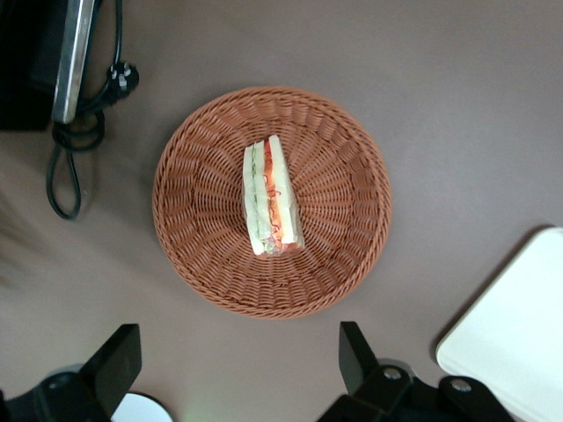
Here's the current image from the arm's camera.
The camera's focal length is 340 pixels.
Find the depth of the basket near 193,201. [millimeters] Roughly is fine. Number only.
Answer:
468
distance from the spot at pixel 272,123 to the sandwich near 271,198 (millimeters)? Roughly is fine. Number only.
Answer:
114
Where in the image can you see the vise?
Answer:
Not in frame.
